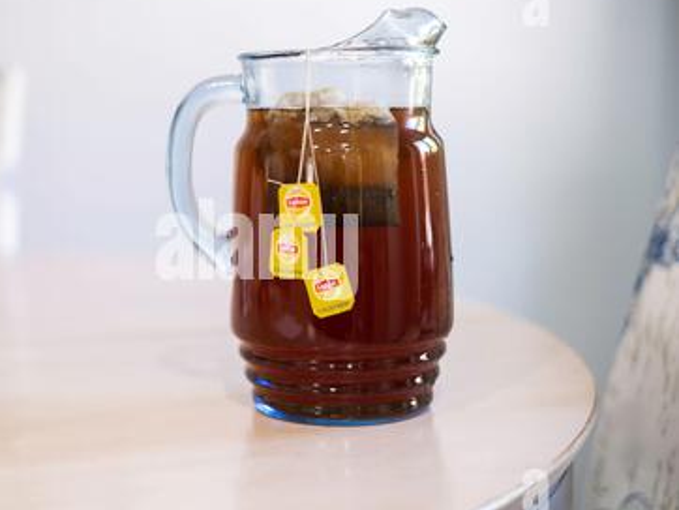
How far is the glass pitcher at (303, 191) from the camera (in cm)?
67.4
